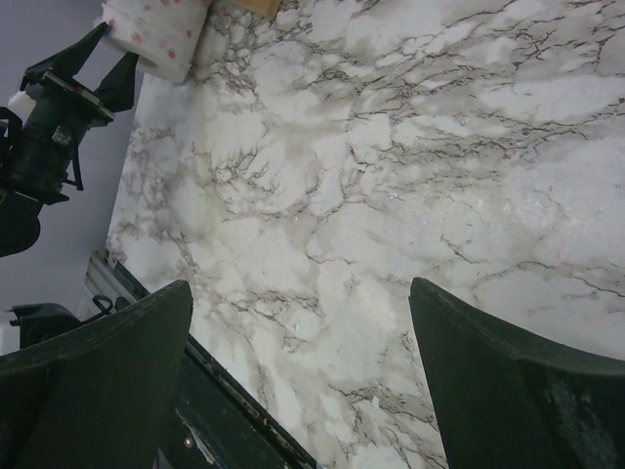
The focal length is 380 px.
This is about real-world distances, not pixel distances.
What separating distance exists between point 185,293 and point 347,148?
21.5 cm

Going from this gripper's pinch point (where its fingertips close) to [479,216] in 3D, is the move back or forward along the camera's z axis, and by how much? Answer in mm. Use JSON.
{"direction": "forward", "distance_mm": 87}

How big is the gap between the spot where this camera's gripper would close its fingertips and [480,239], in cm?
13.7

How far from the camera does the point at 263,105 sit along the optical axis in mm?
407

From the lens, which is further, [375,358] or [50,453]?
[375,358]

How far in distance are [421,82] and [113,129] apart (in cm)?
62.7

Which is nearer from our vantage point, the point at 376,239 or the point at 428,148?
the point at 428,148

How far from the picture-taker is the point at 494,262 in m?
0.226

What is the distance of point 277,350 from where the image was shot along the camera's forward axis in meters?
0.347

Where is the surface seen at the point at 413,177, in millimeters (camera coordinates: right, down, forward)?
(70, -42, 271)

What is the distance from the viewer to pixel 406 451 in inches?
9.83

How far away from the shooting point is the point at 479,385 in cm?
8.5

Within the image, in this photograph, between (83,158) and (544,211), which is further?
(83,158)

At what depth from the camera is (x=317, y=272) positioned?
324 mm

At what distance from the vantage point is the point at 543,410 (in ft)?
0.201

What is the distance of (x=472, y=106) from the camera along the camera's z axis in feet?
0.811

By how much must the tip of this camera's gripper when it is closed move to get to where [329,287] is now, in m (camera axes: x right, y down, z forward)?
(0.018, 0.022, 0.164)

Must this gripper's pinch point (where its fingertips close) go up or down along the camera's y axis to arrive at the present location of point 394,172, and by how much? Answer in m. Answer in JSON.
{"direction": "up", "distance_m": 0.067}

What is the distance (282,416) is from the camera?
0.333 meters

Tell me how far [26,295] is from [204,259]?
0.463 meters

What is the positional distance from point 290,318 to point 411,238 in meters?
0.135

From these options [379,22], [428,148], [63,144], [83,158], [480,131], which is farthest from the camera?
[83,158]

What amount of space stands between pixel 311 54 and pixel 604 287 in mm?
304

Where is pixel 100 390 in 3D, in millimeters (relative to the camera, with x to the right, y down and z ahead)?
(-48, 34, 85)

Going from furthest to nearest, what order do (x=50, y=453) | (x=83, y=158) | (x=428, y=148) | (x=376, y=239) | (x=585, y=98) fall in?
(x=83, y=158), (x=376, y=239), (x=428, y=148), (x=585, y=98), (x=50, y=453)

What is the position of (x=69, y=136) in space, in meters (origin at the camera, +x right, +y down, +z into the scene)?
(-0.287, -0.117, 0.443)

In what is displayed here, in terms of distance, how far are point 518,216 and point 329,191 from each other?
5.96 inches
